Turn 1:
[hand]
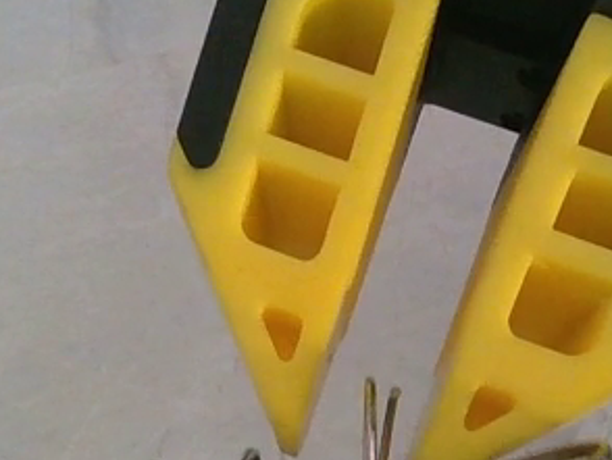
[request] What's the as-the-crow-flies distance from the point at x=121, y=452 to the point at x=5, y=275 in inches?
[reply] 3.6 inches
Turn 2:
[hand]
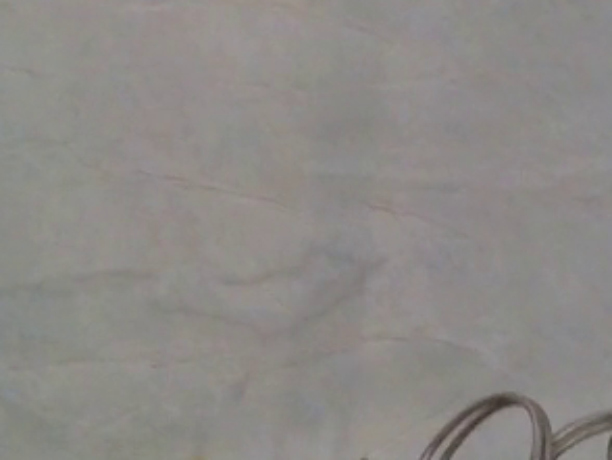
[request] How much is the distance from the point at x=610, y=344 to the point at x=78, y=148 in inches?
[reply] 9.8 inches
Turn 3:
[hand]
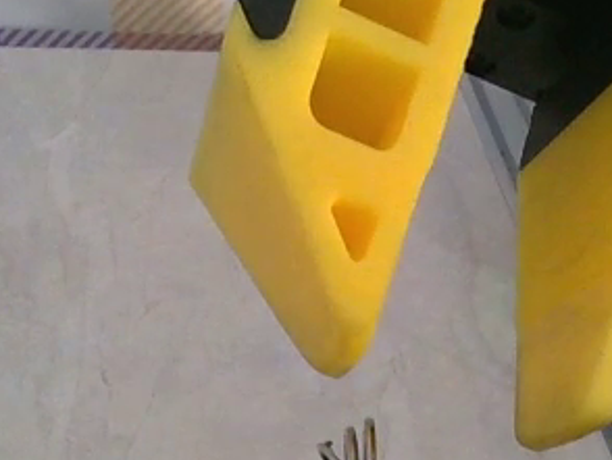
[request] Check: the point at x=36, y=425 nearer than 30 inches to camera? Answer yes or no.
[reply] yes
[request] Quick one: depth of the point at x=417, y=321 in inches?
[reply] 17.7 inches
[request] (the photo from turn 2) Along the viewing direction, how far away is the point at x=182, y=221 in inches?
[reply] 14.1 inches
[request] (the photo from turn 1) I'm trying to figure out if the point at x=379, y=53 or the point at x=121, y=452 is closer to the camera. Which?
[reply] the point at x=379, y=53
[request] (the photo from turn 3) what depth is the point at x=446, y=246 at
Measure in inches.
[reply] 19.4 inches
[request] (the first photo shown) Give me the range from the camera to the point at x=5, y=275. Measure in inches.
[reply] 12.6 inches
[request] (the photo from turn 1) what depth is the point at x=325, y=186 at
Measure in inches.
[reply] 3.8 inches
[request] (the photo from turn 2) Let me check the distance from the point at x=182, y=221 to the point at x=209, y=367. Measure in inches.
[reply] 2.7 inches
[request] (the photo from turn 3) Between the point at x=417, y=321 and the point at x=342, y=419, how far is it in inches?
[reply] 3.1 inches
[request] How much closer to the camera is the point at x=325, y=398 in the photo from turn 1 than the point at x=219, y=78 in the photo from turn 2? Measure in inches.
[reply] 4.3 inches
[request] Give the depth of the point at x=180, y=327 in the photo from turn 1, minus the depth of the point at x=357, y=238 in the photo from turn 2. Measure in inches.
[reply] -2.1 inches
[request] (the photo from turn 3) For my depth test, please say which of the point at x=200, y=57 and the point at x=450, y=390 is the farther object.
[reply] the point at x=200, y=57
